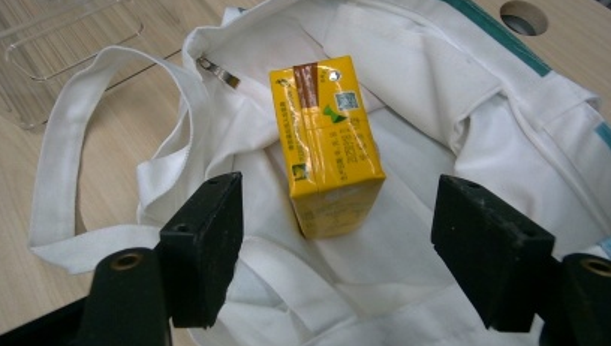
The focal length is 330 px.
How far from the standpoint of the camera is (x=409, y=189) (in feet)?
0.805

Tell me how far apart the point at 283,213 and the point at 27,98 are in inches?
9.26

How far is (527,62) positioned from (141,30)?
31.3cm

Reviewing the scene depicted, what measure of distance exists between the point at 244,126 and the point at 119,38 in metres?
0.168

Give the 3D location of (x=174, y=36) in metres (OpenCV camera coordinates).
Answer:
(-0.119, -0.124, 0.295)

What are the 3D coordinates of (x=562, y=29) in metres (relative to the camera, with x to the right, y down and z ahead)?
(0.249, -0.139, 0.311)

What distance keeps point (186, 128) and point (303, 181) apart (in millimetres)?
112

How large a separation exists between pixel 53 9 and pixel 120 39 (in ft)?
0.257

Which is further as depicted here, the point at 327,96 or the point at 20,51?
the point at 20,51

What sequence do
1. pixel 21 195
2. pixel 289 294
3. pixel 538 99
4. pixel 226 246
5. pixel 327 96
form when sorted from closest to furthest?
pixel 226 246 → pixel 327 96 → pixel 289 294 → pixel 538 99 → pixel 21 195

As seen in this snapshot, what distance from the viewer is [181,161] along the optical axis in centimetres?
19.9

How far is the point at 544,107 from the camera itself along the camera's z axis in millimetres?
201

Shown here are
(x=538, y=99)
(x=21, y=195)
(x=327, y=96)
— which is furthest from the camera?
(x=21, y=195)

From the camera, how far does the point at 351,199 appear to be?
0.498 feet

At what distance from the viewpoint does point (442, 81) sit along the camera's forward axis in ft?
0.725

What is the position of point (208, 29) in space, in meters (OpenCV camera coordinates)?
(-0.064, -0.095, 0.214)

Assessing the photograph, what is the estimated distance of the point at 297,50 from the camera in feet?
0.904

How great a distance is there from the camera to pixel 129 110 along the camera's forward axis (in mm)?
263

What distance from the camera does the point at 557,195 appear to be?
184 mm

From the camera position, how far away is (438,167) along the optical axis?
25.3cm

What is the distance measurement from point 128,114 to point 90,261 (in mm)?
131

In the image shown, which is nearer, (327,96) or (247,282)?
(327,96)

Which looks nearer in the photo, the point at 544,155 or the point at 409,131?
the point at 544,155
